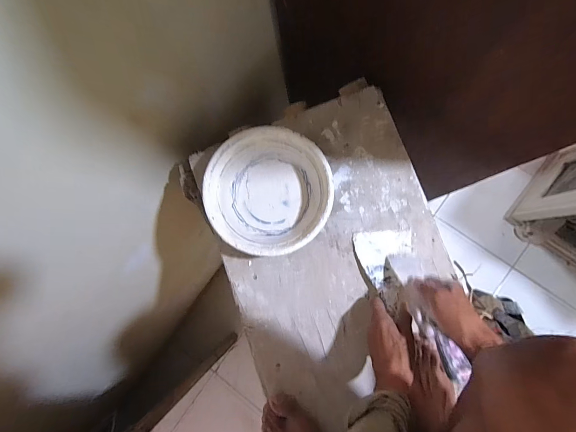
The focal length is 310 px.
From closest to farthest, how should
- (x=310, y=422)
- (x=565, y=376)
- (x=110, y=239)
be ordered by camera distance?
(x=565, y=376)
(x=310, y=422)
(x=110, y=239)

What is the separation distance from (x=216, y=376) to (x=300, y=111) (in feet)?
4.37

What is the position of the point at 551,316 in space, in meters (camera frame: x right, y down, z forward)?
(1.124, 0.428, 1.311)

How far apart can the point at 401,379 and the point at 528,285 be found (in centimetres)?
130.1

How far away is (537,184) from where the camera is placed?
131.3 centimetres

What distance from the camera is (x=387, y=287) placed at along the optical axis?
49.5 cm

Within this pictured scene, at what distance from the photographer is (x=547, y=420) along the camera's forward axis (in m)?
0.14

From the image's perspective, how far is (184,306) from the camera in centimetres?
149.3

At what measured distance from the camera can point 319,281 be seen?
1.720 feet

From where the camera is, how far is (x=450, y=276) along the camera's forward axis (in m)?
0.51

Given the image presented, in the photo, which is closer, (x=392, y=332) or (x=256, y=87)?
(x=392, y=332)

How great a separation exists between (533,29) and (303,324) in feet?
1.84

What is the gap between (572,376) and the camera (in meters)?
0.15

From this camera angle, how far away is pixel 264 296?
0.53 m

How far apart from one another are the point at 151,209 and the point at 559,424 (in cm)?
67.7

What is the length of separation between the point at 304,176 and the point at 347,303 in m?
0.23

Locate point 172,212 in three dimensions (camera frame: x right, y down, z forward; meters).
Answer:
(-0.480, -0.017, 1.284)

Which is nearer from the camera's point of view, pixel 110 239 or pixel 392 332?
pixel 392 332

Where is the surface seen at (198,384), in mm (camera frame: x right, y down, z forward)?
(-414, 782, 1426)

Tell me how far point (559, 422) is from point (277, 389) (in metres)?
0.45

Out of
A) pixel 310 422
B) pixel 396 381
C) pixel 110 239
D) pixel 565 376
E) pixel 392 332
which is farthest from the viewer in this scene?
pixel 110 239

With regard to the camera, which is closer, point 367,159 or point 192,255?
point 367,159

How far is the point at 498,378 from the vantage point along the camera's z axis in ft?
0.59
